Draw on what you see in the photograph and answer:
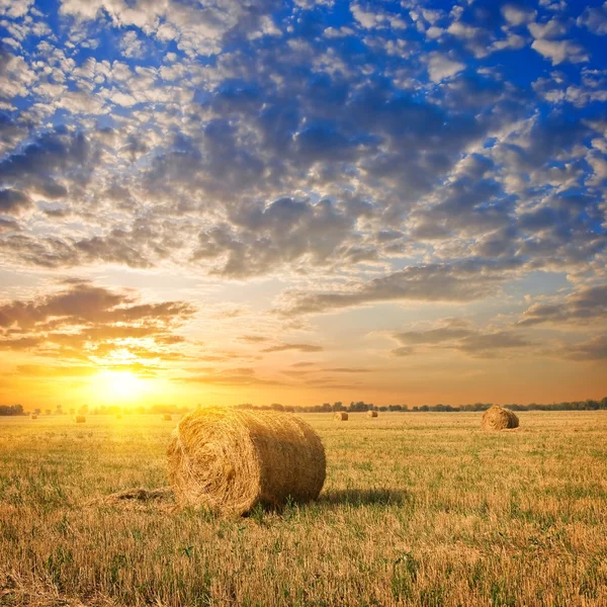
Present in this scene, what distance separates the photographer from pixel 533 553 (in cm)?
742

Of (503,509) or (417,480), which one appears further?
(417,480)

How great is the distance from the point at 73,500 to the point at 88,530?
3207mm

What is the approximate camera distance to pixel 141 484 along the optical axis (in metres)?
13.9

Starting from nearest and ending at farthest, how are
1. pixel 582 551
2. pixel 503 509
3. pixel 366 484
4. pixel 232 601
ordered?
pixel 232 601
pixel 582 551
pixel 503 509
pixel 366 484

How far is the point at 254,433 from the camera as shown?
1127 centimetres

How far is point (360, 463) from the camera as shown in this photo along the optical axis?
17156 mm

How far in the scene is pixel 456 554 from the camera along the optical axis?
284 inches

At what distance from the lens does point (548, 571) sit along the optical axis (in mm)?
6496

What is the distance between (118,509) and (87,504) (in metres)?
1.08

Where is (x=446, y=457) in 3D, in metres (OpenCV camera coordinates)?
(4.59, 4.95, 18.64)

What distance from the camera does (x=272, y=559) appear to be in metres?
7.05

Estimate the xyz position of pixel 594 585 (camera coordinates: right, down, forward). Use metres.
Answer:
(3.10, 3.00, 6.20)

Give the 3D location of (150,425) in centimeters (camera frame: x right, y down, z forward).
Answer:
(-1287, 1024, 4884)

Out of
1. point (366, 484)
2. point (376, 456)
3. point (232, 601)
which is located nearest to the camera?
point (232, 601)

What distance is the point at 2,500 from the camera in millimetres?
11688

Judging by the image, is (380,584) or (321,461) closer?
(380,584)

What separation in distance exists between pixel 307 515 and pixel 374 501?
6.16 feet

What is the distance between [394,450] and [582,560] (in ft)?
47.1

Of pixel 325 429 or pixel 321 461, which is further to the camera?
pixel 325 429

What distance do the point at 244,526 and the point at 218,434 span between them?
3.08 metres

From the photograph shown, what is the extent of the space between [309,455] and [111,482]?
534 centimetres

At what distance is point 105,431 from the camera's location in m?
39.1
